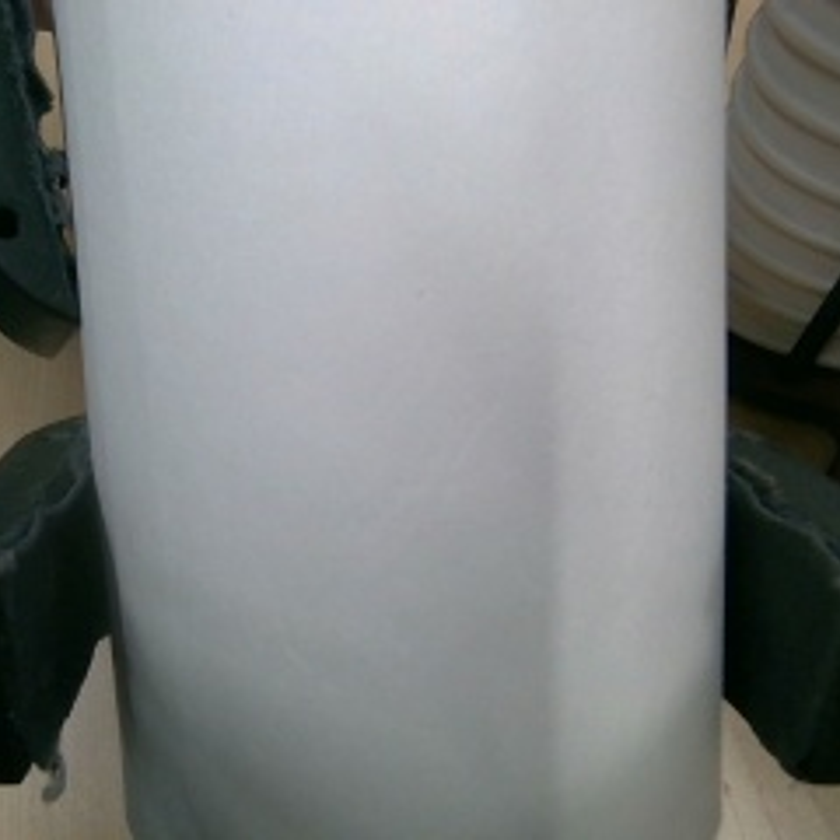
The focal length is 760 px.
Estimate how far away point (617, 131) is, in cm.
6.0
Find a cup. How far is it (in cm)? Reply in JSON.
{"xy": [404, 404], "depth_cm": 6.0}
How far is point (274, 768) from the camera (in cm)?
6.6
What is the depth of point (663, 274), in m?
0.064
